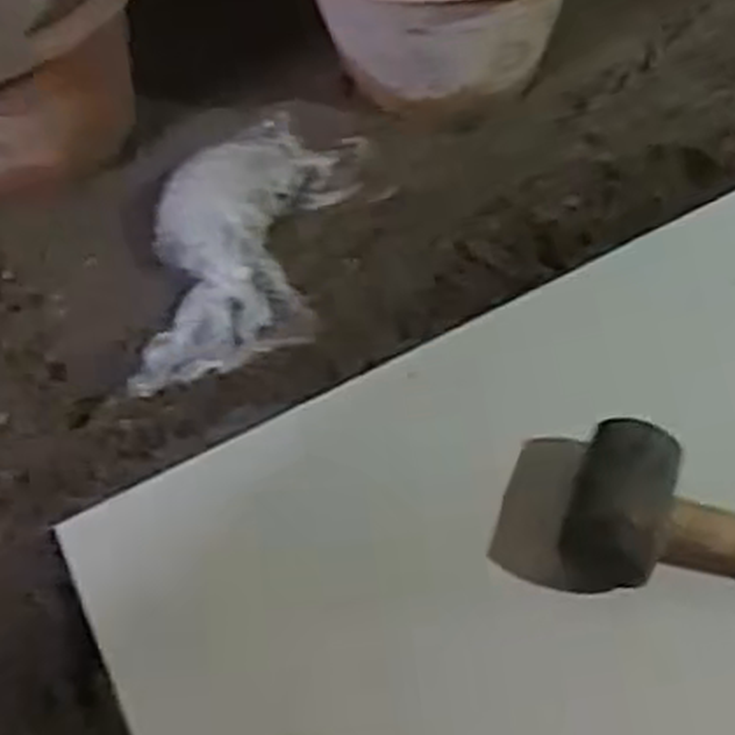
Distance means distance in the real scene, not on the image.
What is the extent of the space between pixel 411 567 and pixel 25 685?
0.219m

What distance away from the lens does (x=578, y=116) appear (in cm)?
79.3

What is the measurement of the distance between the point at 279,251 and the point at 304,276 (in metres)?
0.032

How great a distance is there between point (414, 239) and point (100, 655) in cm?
34.1

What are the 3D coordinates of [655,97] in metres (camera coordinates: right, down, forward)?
(0.229, -0.215, 0.804)

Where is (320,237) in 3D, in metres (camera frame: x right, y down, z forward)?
(-0.033, -0.094, 0.757)

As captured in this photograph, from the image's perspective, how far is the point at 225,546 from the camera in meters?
0.625

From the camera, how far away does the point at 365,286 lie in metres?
0.730

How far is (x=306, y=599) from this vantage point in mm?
603

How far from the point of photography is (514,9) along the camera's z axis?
0.698 metres

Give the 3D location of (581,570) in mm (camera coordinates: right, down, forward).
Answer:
(117, 110, 577)

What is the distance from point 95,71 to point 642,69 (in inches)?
16.14

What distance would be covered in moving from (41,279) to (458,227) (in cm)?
29.5

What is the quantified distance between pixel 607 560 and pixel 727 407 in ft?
0.492

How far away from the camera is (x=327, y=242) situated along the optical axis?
755mm

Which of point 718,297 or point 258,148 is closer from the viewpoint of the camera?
point 718,297

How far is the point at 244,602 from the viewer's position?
0.606m

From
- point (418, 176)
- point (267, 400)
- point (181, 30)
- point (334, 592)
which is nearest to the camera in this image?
point (334, 592)

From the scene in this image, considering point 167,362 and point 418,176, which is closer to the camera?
point 167,362

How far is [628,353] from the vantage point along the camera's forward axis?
66.4cm

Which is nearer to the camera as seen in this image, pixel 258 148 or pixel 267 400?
pixel 267 400

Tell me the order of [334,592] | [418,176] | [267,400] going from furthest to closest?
[418,176] > [267,400] > [334,592]

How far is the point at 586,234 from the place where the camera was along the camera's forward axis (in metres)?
0.719
